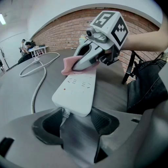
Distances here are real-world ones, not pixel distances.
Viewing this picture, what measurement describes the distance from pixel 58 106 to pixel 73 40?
3.571 ft

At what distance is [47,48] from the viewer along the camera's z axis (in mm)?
1254

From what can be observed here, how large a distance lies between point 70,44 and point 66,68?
1.05 m

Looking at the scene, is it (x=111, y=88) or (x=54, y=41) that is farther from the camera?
(x=54, y=41)

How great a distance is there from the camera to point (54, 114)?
58mm

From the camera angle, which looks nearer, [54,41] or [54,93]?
[54,93]

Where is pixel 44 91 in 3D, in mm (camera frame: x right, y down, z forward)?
(-121, 24, 123)

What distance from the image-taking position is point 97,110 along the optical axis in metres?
0.08

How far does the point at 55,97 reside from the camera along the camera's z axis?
0.300ft

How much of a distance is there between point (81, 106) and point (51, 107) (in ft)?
0.25

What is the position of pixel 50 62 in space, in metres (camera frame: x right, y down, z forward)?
(-0.206, -0.136, 0.251)

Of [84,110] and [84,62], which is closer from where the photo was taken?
[84,110]

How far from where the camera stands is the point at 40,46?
1.14 m

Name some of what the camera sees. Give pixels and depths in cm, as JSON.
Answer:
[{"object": "white plastic power strip", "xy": [77, 88], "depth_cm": 11.7}]

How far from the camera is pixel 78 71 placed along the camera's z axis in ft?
0.52

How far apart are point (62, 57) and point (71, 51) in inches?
9.21

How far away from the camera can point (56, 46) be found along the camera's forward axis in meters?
1.02

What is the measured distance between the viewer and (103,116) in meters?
0.06
